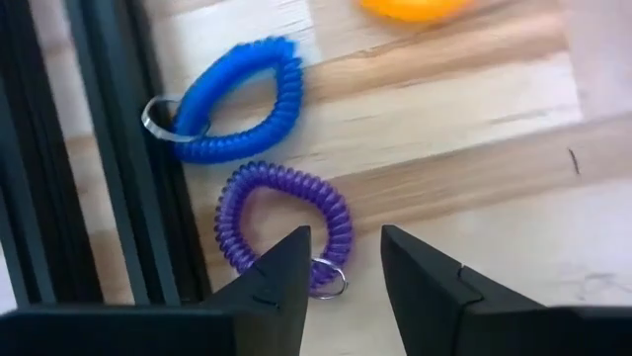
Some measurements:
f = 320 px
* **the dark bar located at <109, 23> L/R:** left
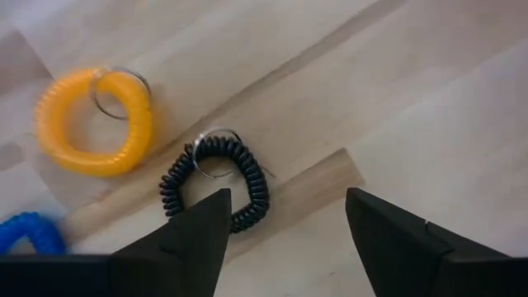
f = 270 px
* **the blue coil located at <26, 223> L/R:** left
